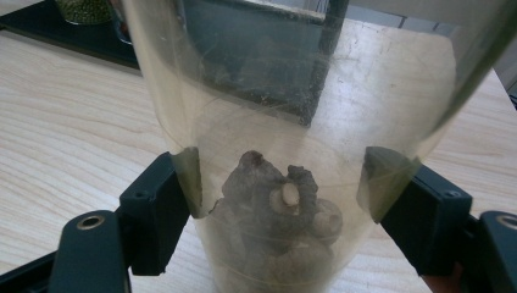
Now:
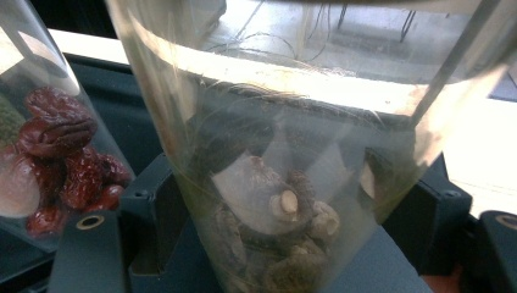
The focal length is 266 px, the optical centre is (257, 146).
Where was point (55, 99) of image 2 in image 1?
out of view
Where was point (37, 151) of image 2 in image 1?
out of view
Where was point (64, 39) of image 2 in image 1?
out of view
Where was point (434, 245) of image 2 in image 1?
on the gripper
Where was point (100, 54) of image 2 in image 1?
out of view
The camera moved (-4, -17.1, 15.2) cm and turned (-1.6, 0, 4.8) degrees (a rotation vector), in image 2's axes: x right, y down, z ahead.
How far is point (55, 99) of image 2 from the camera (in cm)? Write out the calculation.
Match in image 1: out of view, so can't triangulate
Estimated depth: about 10.5 cm
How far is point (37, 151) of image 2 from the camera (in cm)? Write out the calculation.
Match in image 1: out of view, so can't triangulate
Estimated depth: about 10.3 cm
